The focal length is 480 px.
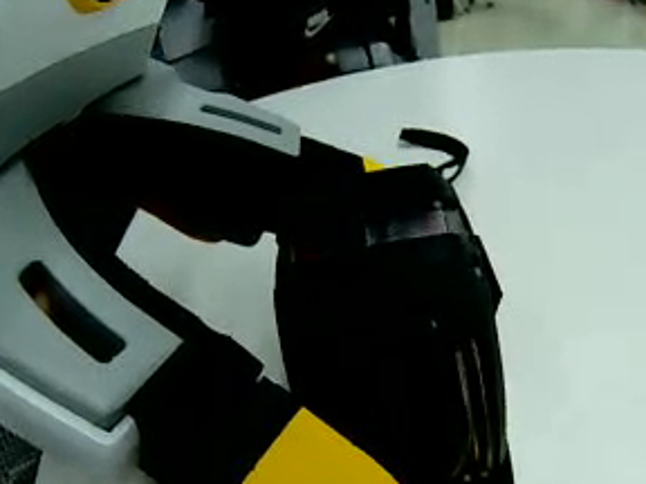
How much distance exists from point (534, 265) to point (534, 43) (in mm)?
2812

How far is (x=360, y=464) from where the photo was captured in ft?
0.262

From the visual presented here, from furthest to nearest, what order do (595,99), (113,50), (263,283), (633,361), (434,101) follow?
(434,101) > (595,99) > (263,283) > (633,361) > (113,50)

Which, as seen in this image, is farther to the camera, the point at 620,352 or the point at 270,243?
the point at 270,243

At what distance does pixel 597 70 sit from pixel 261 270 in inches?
12.68

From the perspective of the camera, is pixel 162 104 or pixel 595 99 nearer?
pixel 162 104

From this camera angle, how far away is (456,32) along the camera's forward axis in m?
2.867

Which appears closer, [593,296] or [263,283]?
[593,296]

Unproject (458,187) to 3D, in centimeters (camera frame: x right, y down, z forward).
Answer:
(7.1, -3.1, 24.8)

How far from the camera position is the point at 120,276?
94mm

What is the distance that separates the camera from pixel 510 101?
31.7 centimetres

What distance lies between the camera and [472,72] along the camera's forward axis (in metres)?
0.386

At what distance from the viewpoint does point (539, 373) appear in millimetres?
148

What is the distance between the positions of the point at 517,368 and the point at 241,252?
0.167m

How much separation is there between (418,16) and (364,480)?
968 mm

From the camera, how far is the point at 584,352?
0.483ft

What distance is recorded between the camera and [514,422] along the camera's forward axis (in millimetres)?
137

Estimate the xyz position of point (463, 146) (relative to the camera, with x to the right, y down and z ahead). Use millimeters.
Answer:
(82, -60, 278)

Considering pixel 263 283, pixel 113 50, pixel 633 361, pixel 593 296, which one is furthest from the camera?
pixel 263 283

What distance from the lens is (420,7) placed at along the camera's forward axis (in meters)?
0.882

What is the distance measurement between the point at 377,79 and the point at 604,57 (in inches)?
8.43

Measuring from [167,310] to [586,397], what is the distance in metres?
0.132

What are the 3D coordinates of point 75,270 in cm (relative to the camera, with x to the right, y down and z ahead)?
(-5.2, 0.3, 8.9)
